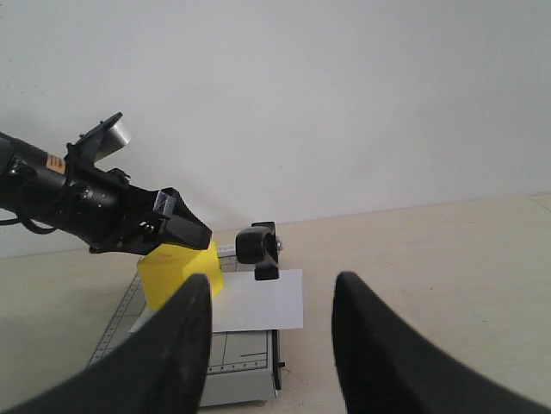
[request] If the camera were level and pointing due south, would the yellow cube at (169,265) be toward the west or east? Format: JSON
[reply] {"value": "east"}
[request] Would the yellow cube at (169,265) be on the right or left hand side of a person looking over the camera's shoulder? Format: JSON
[reply] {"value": "left"}
